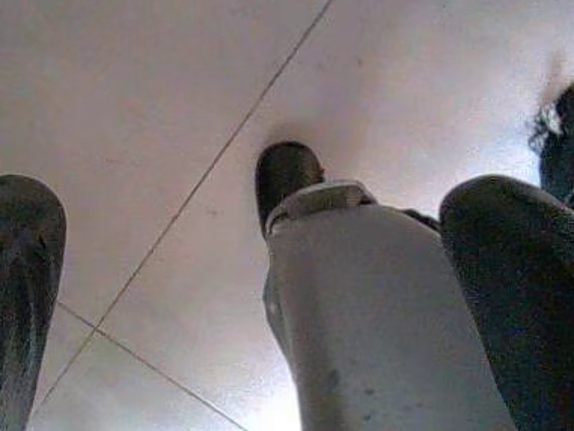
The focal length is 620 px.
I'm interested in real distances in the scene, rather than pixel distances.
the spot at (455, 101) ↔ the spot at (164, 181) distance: 292 millimetres
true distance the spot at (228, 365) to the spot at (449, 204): 582 millimetres
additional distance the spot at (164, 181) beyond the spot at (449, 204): 499 millimetres
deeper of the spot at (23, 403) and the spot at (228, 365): the spot at (228, 365)
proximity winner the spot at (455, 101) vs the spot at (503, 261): the spot at (503, 261)
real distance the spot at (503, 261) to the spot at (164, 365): 606 millimetres
